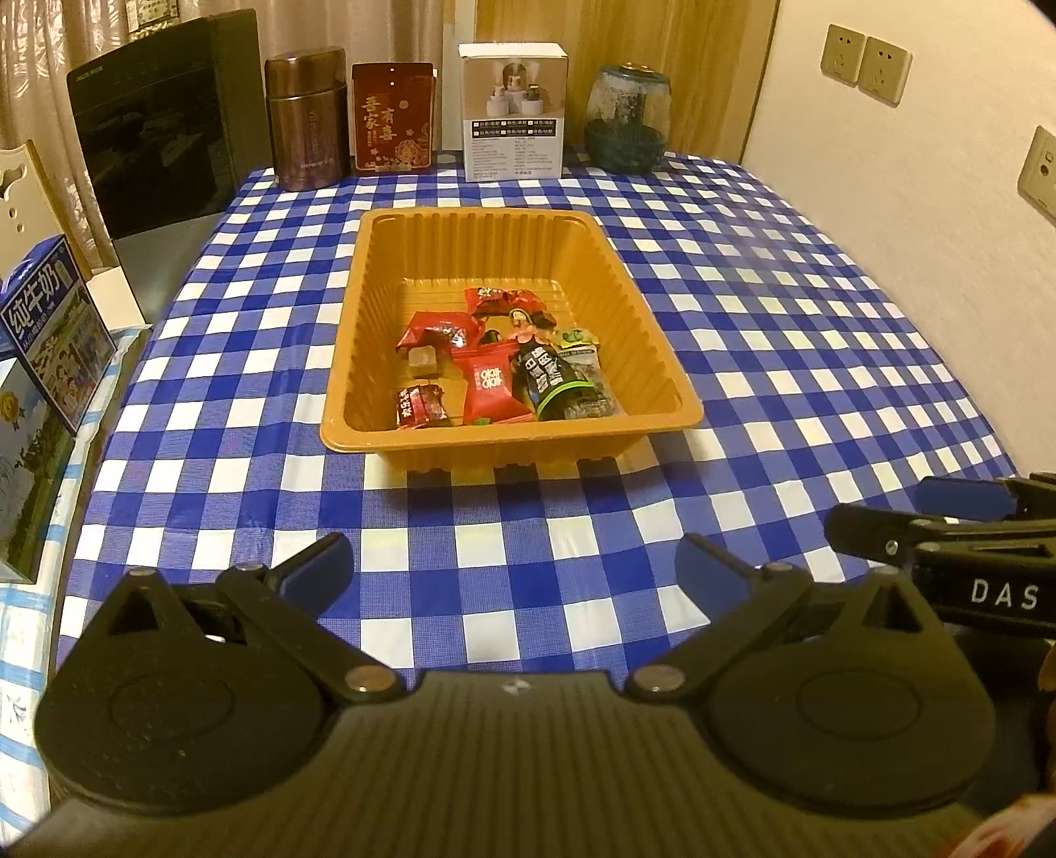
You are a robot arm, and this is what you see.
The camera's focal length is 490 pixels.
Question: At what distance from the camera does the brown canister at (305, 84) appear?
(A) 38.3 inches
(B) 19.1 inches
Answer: B

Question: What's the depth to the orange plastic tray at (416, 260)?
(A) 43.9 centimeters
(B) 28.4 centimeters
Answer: A

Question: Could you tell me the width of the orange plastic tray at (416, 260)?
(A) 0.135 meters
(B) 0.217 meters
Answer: B

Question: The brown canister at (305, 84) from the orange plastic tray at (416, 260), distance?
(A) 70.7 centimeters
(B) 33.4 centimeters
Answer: B

